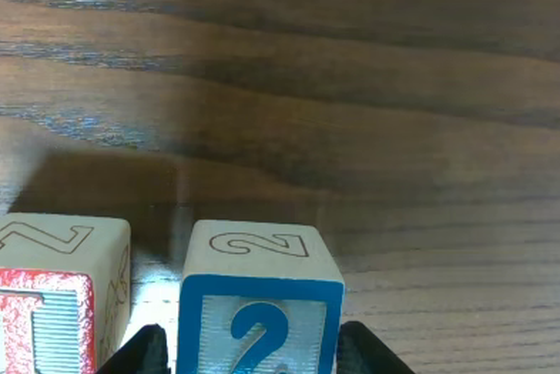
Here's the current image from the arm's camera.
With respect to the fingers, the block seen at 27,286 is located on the left.
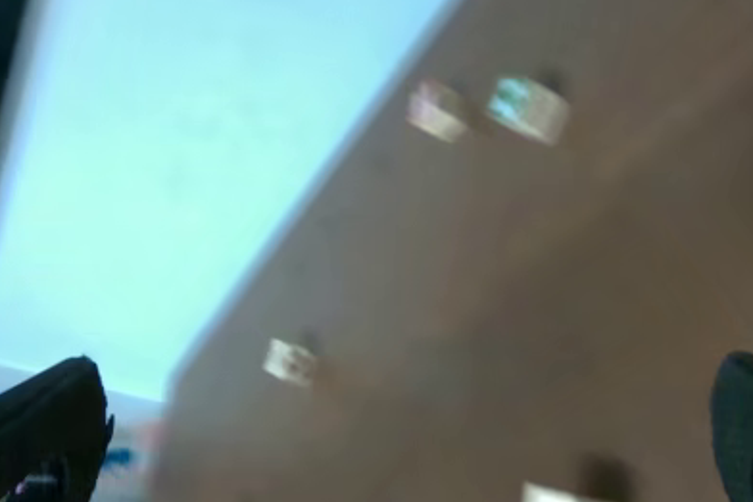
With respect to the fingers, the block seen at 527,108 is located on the right.
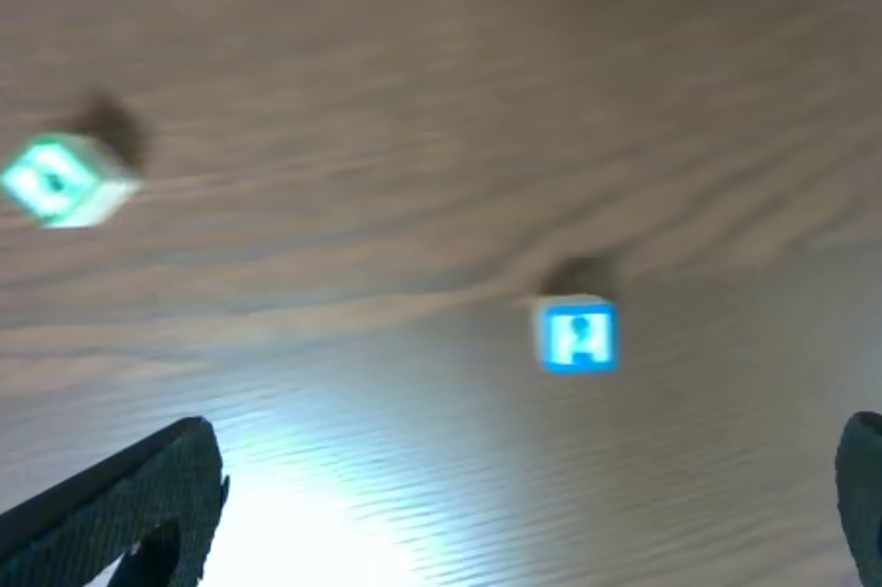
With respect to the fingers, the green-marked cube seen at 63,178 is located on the left.
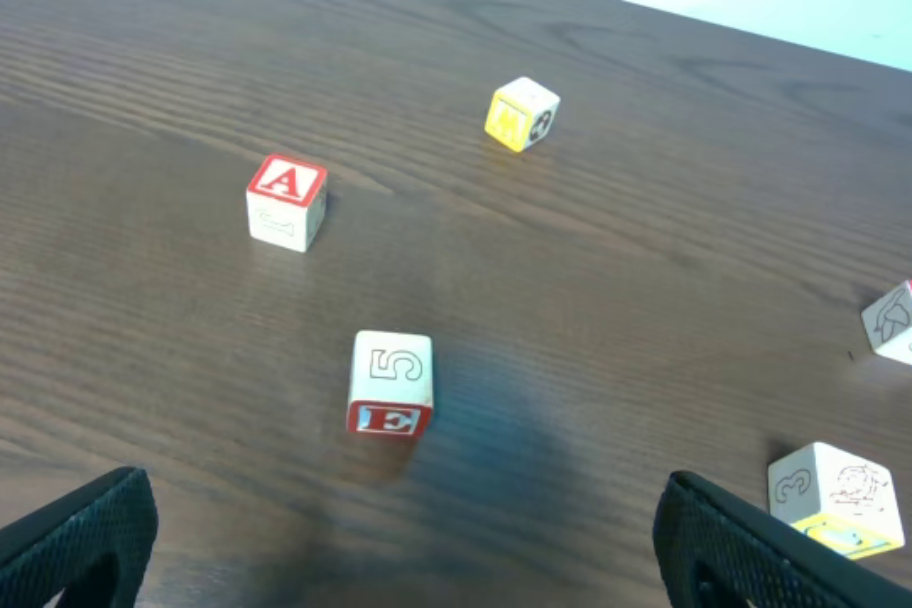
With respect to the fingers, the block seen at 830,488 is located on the right.
